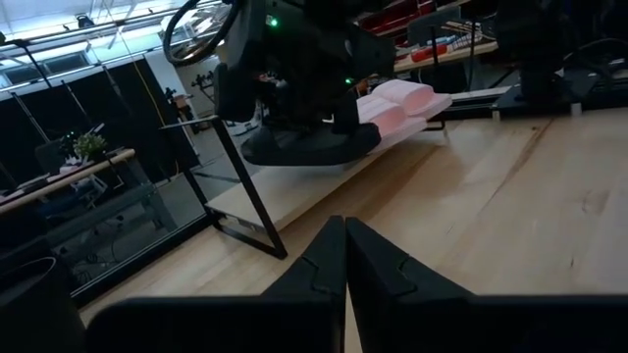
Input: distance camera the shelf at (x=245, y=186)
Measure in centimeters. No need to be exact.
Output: I'd estimate 35 centimeters.
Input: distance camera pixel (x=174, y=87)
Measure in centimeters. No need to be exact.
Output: I'd estimate 477 centimeters.
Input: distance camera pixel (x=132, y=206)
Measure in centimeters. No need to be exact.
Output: I'd estimate 266 centimeters.
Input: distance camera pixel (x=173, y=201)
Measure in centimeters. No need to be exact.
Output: I'd estimate 385 centimeters.
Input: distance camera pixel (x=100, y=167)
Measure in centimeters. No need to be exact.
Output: I'd estimate 230 centimeters.
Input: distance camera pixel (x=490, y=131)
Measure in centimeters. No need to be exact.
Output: I'd estimate 52 centimeters.
